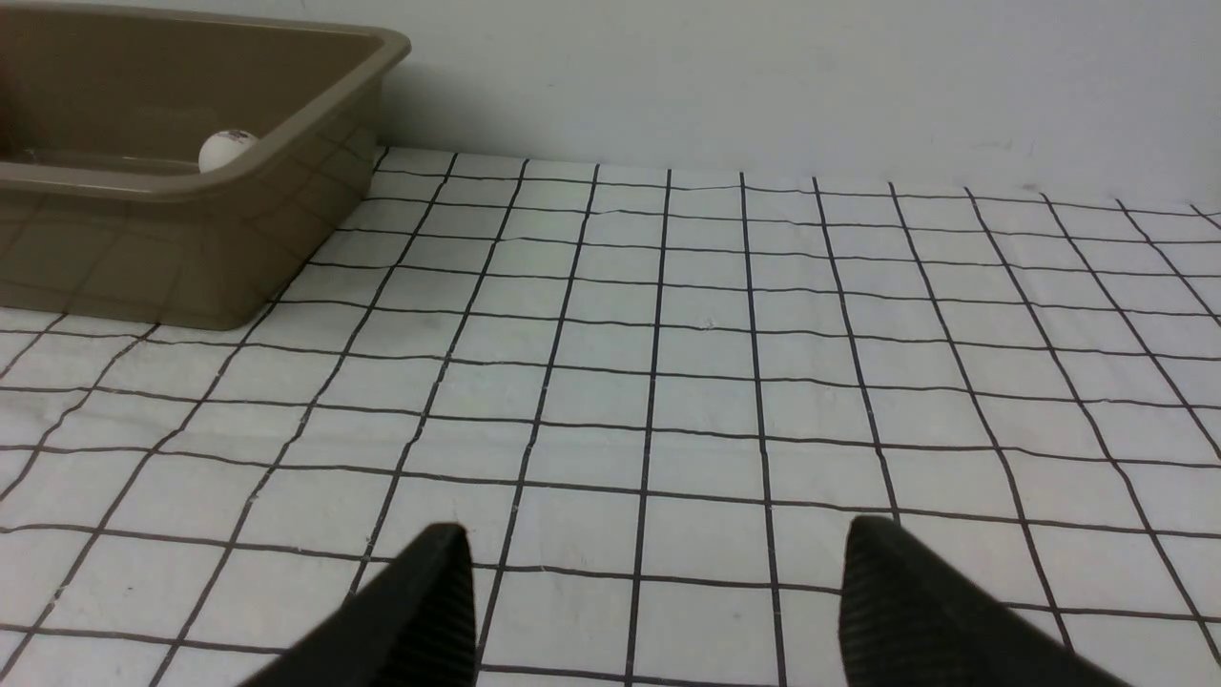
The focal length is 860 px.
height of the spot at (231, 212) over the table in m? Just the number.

0.07

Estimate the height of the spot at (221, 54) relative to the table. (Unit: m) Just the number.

0.07

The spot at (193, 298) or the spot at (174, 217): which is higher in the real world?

spot at (174, 217)

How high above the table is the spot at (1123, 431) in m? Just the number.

0.00

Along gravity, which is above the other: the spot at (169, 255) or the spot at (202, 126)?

spot at (169, 255)

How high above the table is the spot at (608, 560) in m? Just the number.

0.00

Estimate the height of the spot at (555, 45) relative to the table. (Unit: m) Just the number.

0.08

